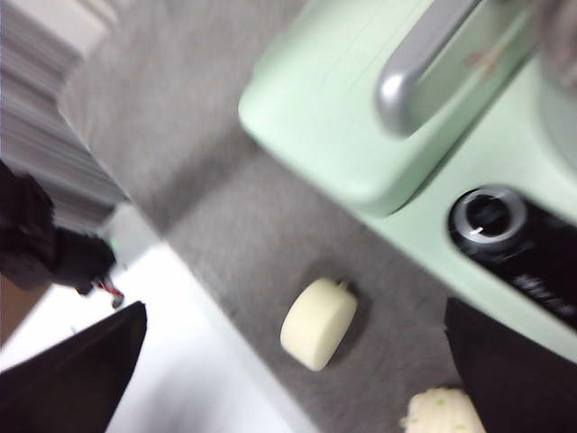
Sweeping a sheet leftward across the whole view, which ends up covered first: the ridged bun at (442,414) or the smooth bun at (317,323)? The ridged bun
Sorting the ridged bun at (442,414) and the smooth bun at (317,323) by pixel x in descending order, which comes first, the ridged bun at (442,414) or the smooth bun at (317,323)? The ridged bun
